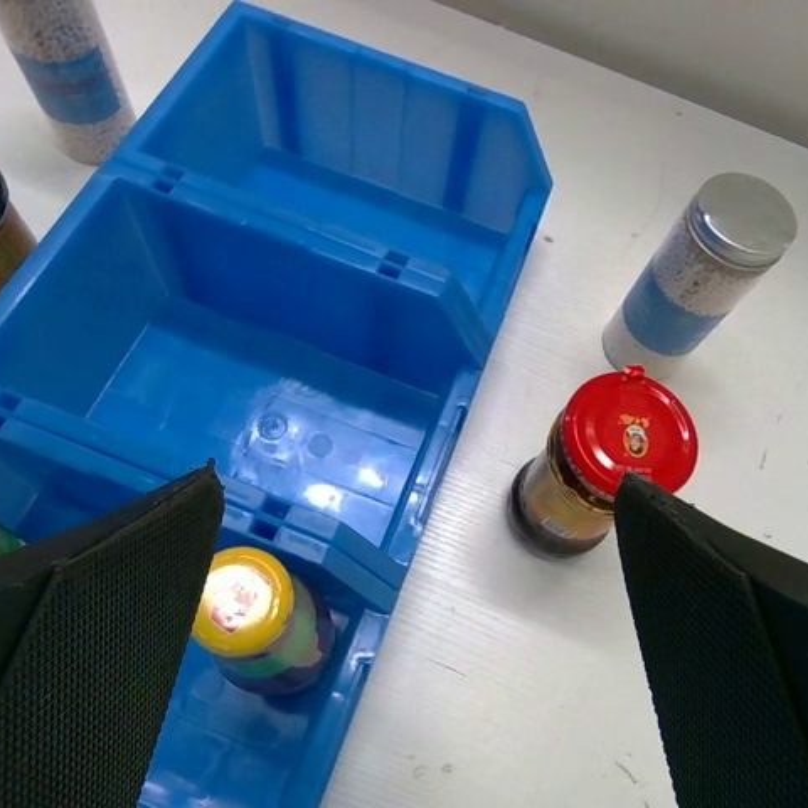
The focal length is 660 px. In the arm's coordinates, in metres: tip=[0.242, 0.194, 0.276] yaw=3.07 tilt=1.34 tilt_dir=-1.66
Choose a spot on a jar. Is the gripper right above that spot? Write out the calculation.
Jar: pixel (623, 425)
Going straight down, the gripper lands at: (387, 621)
Offset right in the picture ≈ 0.103 m
Offset up in the picture ≈ 0.081 m
Picture right, in the arm's axes = (cos(yaw), sin(yaw)) = (cos(3.07), sin(3.07)) = (-0.997, 0.072)
Picture up, in the arm's axes = (-sin(yaw), cos(yaw)) = (-0.072, -0.997)
Move = offset right × picture right + offset up × picture up = 0.103 × (-0.997, 0.072) + 0.081 × (-0.072, -0.997) = (-0.109, -0.073) m
Target = tip + move = (0.242, 0.194) + (-0.109, -0.073) = (0.133, 0.121) m
Distance to move = √((-0.109)² + (-0.073)²) = 0.131 m
Lined up (within 0.02 m)? 0.131 ≥ 0.02, so no
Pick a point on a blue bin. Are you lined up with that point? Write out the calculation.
Blue bin: pixel (271, 290)
Going straight down, the gripper lands at: (387, 621)
Offset right in the picture ≈ -0.081 m
Offset up in the picture ≈ 0.193 m
Picture right, in the arm's axes = (cos(yaw), sin(yaw)) = (cos(3.07), sin(3.07)) = (-0.997, 0.072)
Picture up, in the arm's axes = (-sin(yaw), cos(yaw)) = (-0.072, -0.997)
Move = offset right × picture right + offset up × picture up = -0.081 × (-0.997, 0.072) + 0.193 × (-0.072, -0.997) = (0.067, -0.198) m
Target = tip + move = (0.242, 0.194) + (0.067, -0.198) = (0.309, -0.004) m
Distance to move = √(0.067² + (-0.198)²) = 0.209 m
Lined up (within 0.02 m)? 0.209 ≥ 0.02, so no
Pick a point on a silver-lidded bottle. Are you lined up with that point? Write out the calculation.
Silver-lidded bottle: pixel (736, 228)
Going straight down, the gripper lands at: (387, 621)
Offset right in the picture ≈ 0.174 m
Offset up in the picture ≈ 0.193 m
Picture right, in the arm's axes = (cos(yaw), sin(yaw)) = (cos(3.07), sin(3.07)) = (-0.997, 0.072)
Picture up, in the arm's axes = (-sin(yaw), cos(yaw)) = (-0.072, -0.997)
Move = offset right × picture right + offset up × picture up = 0.174 × (-0.997, 0.072) + 0.193 × (-0.072, -0.997) = (-0.187, -0.180) m
Target = tip + move = (0.242, 0.194) + (-0.187, -0.180) = (0.055, 0.014) m
Distance to move = √((-0.187)² + (-0.180)²) = 0.260 m
Lined up (within 0.02 m)? 0.260 ≥ 0.02, so no
